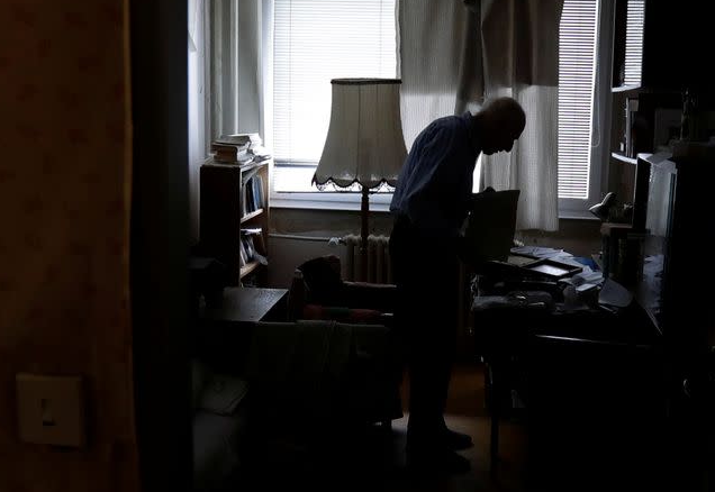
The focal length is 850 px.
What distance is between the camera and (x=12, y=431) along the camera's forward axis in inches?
44.1

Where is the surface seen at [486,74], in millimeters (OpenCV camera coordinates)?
(664, -885, 4407)

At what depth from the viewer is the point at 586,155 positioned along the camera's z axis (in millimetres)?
4757

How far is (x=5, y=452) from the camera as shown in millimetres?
1125

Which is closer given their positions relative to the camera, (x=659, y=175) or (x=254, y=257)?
(x=659, y=175)

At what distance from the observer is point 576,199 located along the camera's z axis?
4809 millimetres

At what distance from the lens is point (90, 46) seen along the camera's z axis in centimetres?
102

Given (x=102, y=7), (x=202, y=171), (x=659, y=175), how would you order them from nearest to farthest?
1. (x=102, y=7)
2. (x=659, y=175)
3. (x=202, y=171)

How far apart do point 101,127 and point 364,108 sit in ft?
8.83

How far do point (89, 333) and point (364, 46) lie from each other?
3.82 metres

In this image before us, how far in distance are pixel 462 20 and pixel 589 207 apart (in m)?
1.27

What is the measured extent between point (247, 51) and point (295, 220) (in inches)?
38.7

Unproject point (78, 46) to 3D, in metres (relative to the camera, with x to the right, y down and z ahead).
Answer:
(-0.34, -0.24, 1.02)

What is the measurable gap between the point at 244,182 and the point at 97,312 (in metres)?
3.30

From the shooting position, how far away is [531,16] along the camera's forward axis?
172 inches

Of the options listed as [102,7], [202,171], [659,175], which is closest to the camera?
[102,7]

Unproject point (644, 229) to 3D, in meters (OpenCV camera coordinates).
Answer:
(1.06, -0.06, 3.20)

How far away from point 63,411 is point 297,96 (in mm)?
3822

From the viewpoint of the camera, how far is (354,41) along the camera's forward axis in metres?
4.69

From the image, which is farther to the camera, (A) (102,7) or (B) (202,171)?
(B) (202,171)

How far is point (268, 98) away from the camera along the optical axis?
15.7 ft

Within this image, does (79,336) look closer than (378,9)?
Yes

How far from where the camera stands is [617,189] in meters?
4.75
